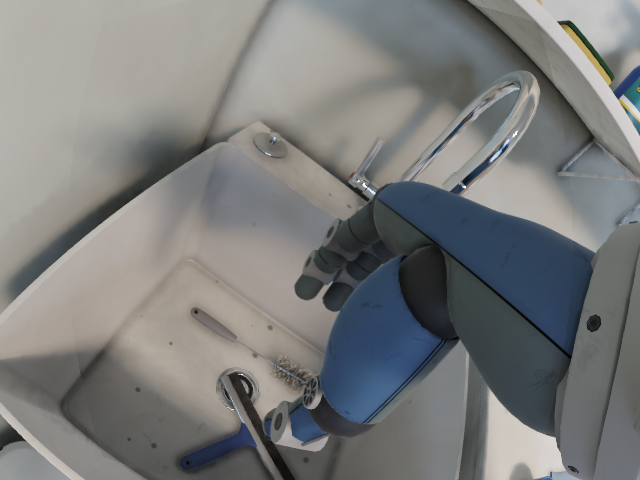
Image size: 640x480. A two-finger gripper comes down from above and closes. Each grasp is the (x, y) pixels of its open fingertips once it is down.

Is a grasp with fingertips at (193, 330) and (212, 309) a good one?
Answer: Yes

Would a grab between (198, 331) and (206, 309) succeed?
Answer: Yes

